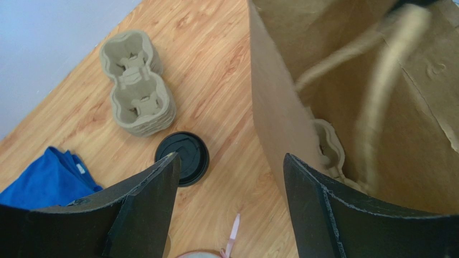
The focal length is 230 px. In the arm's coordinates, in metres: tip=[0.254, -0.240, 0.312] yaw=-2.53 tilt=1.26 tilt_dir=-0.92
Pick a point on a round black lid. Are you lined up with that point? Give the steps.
Round black lid: at (182, 142)
Spot straight below the gripper: (253, 203)
Gap right in the image: about -0.104 m
Gap up in the image: about 0.083 m
Image right, in the arm's axes = (cos(yaw), sin(yaw)) = (cos(-2.53), sin(-2.53)) = (-0.819, -0.574)
Image up, in the arm's axes = (-sin(yaw), cos(yaw)) = (0.574, -0.819)
Move = gap right * image right + gap up * image up = -0.104 * (-0.819, -0.574) + 0.083 * (0.574, -0.819) = (0.133, -0.008) m
Target = tip + move = (0.254, -0.240) + (0.133, -0.008) = (0.387, -0.248) m
Length of the move = sqrt(0.133^2 + (-0.008)^2) = 0.133 m
Lined up (within 0.02 m)? 0.133 >= 0.02, so no
